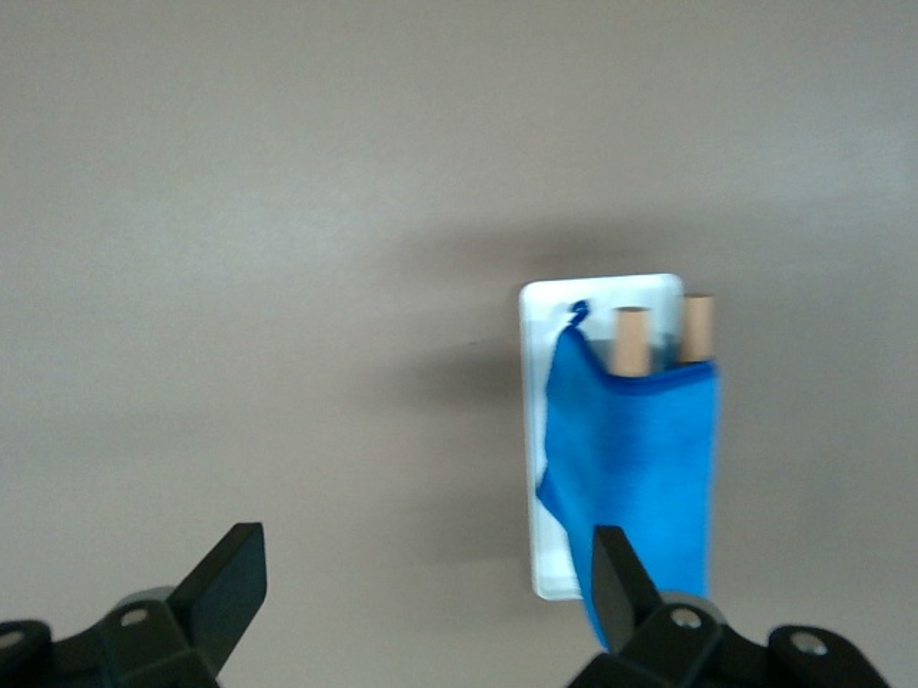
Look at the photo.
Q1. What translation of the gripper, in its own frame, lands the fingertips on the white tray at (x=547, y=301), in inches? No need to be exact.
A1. right: 3in; up: 3in; forward: 9in

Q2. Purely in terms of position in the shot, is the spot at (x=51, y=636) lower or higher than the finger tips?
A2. lower

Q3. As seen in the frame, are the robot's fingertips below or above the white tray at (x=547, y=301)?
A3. below

